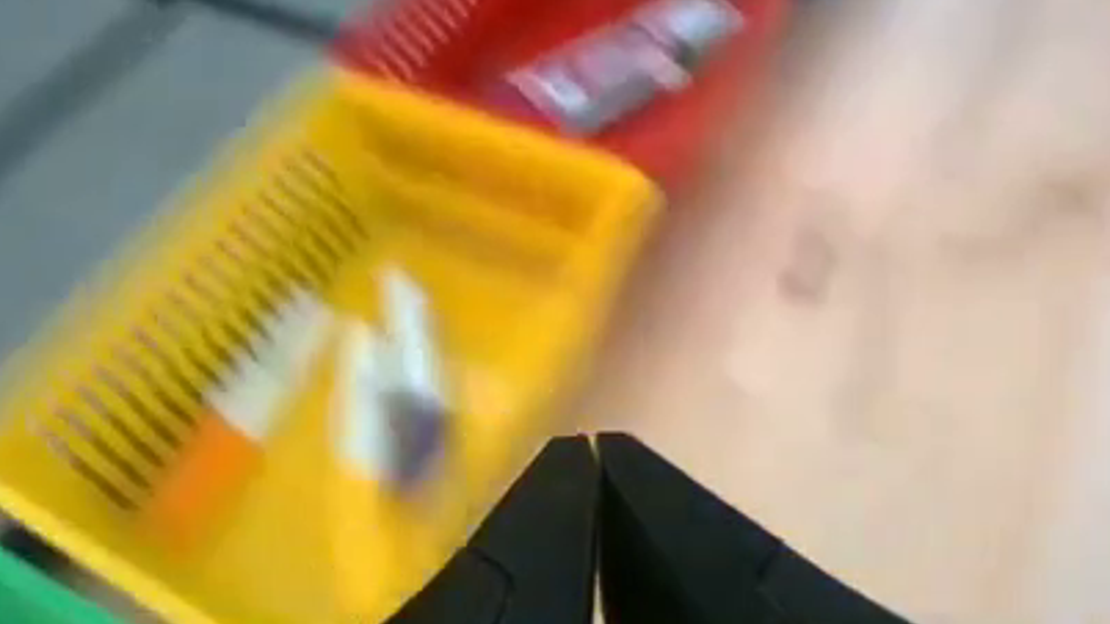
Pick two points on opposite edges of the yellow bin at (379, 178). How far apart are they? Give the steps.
Real span ≈ 15.3 cm
Edges: (118, 587), (520, 128)
Span in the image = √((520 - 118)² + (587 - 128)²) = 610 px
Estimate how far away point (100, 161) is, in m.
1.66
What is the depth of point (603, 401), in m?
0.26
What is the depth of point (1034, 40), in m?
0.34
